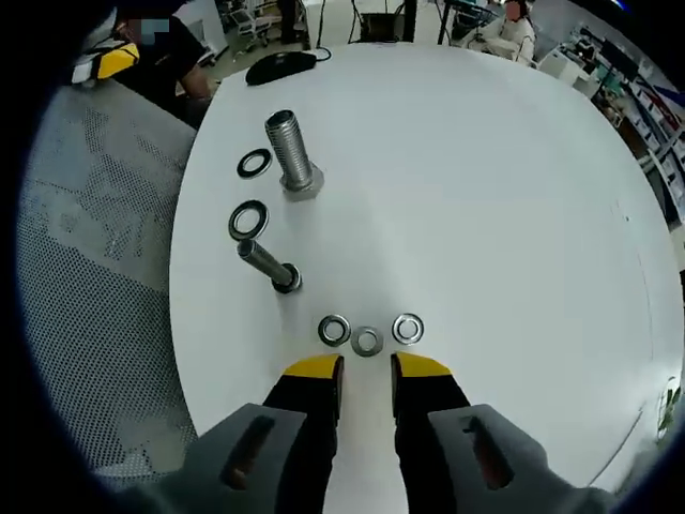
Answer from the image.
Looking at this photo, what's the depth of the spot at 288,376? It's roughly 0.081 m from the lens.
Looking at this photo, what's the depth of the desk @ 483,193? It's roughly 0.162 m from the lens.
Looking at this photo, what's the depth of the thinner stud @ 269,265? It's roughly 0.101 m from the lens.
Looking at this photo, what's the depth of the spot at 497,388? It's roughly 0.111 m from the lens.
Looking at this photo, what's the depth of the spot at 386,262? It's roughly 0.144 m from the lens.
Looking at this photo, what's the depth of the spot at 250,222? It's roughly 0.158 m from the lens.
